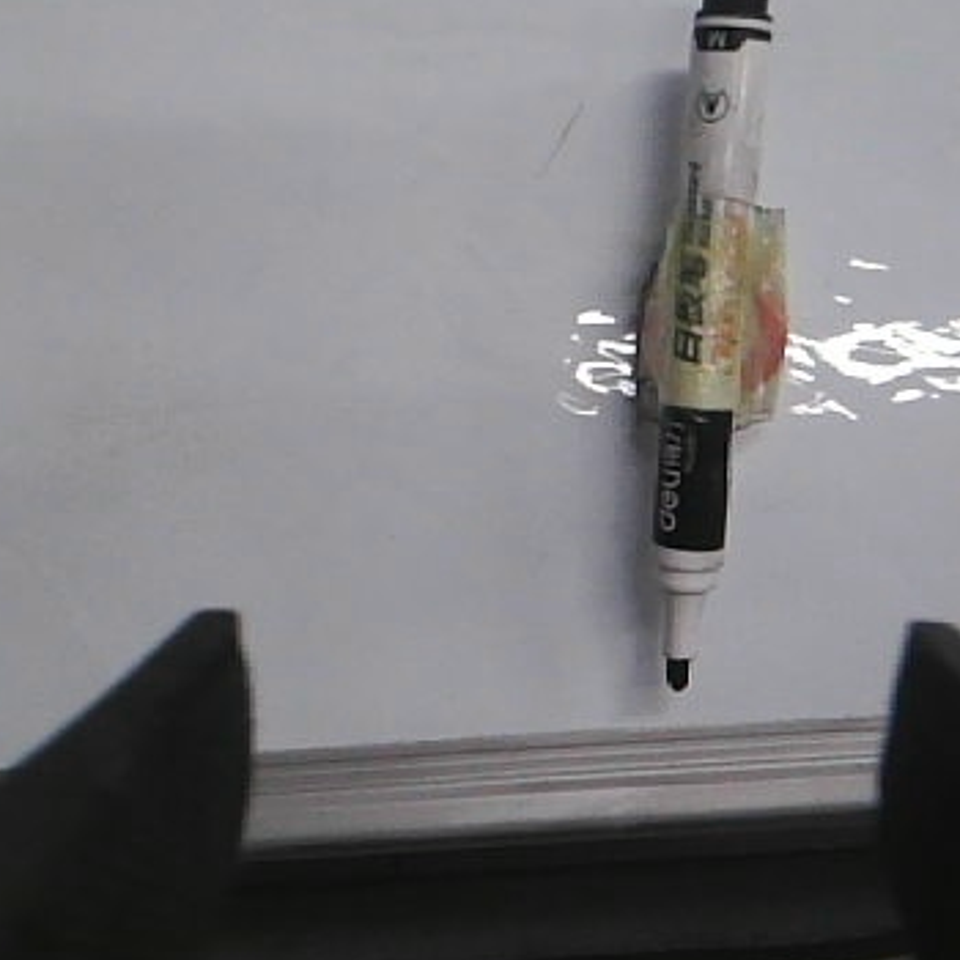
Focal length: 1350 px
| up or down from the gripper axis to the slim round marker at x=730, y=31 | up |
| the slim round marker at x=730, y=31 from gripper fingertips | 16.3 centimetres |
